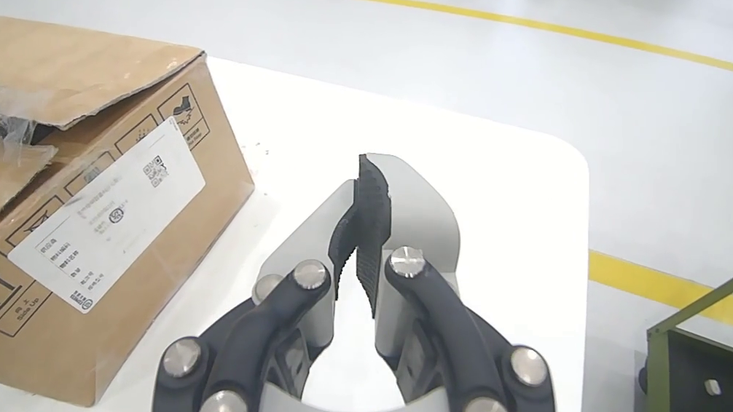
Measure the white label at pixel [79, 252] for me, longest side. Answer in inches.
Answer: ~5.1 in
